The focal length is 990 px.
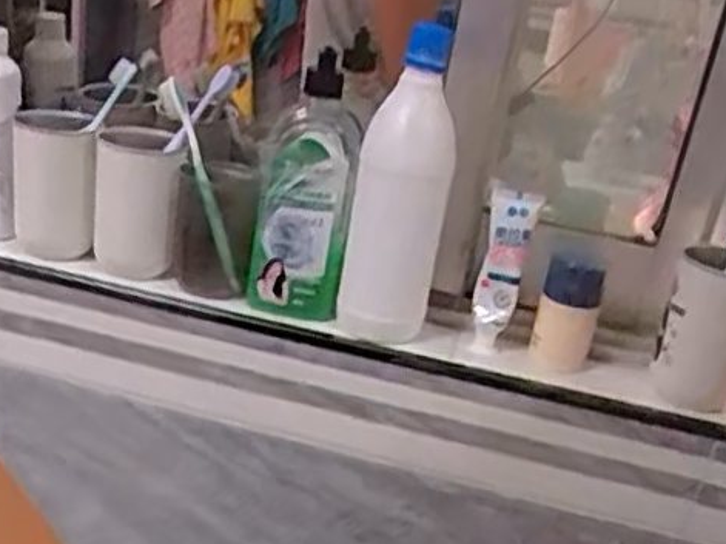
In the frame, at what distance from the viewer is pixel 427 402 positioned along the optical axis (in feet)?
2.760

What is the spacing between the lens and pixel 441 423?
2.778ft

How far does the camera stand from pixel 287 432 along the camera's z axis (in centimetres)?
86.3

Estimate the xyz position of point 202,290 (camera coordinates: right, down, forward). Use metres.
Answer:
(-0.140, 0.016, 0.861)

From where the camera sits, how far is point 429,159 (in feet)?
2.593

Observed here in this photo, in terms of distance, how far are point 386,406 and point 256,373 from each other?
11.6 cm

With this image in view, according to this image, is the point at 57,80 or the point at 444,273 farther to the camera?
the point at 57,80

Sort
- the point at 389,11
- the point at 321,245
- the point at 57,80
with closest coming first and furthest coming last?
the point at 321,245 < the point at 57,80 < the point at 389,11

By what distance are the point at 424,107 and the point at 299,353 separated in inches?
9.26

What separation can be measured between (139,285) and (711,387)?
0.496m

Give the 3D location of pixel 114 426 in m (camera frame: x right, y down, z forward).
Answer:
(-0.229, 0.142, 0.900)

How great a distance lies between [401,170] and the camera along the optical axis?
0.796m

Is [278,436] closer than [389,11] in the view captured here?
Yes

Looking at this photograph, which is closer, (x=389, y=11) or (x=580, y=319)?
(x=580, y=319)

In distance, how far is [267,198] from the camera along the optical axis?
2.688 ft

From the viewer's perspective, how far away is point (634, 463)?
840 millimetres

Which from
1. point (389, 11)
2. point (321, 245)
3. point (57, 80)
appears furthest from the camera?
point (389, 11)

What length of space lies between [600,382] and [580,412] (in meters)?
0.030

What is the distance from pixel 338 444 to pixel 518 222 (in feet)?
0.815

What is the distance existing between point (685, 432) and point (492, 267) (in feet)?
0.685

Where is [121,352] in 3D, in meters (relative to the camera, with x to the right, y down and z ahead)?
(-0.216, 0.072, 0.877)

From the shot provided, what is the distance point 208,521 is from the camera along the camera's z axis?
0.906 meters

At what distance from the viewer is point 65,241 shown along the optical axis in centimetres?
86.4
